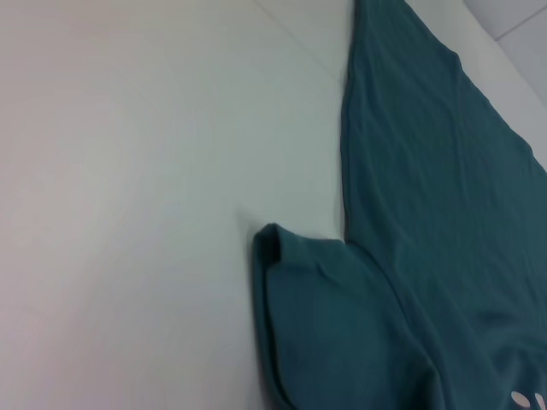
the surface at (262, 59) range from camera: 32.0 cm
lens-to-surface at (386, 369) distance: 26.1 cm
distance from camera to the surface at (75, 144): 19.1 cm
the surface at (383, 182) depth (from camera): 36.0 cm
